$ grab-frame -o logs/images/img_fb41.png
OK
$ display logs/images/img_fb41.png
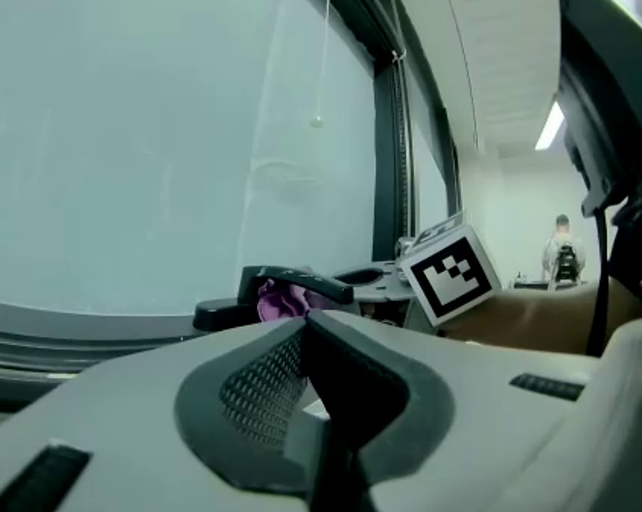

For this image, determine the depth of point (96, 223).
0.140 m.
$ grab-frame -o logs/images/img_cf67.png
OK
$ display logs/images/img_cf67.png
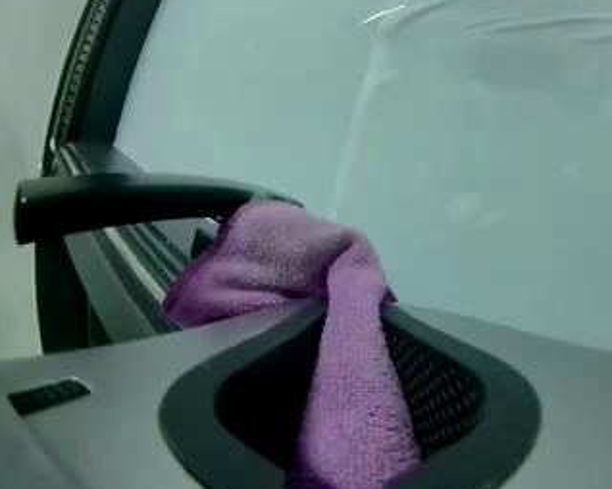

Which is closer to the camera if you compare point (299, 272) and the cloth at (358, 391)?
The cloth at (358, 391).
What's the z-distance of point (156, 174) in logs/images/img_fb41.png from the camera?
0.175 m.
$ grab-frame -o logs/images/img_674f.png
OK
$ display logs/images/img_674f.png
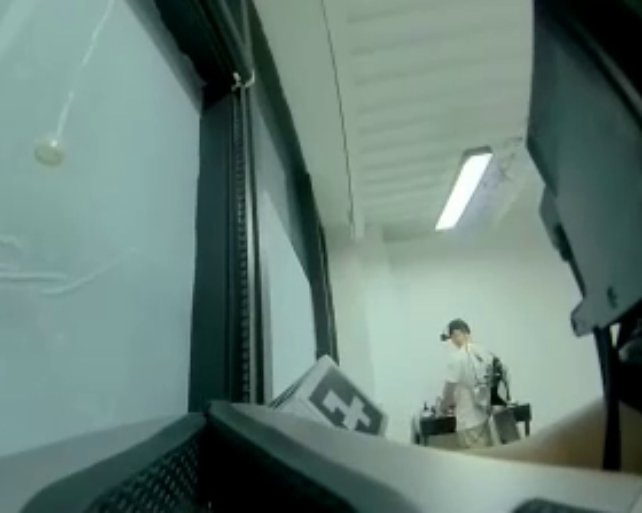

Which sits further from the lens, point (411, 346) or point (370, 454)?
Point (411, 346).
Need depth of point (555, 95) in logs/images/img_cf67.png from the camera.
0.098 m.
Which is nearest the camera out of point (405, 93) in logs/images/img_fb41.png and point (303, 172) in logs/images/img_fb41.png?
Point (303, 172) in logs/images/img_fb41.png.
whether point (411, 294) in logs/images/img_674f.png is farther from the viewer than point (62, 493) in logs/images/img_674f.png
Yes.
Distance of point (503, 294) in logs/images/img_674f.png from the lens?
3.489 m.
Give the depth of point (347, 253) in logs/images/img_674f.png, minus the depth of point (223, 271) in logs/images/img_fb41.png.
2.893 m.
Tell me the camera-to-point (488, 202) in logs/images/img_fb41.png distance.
2.471 m.
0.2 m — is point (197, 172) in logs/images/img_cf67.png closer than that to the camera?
No.
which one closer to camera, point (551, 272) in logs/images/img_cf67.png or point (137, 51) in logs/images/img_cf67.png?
Point (551, 272) in logs/images/img_cf67.png.
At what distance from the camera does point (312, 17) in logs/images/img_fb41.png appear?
0.327 m.
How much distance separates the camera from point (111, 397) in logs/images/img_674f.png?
0.269 m.
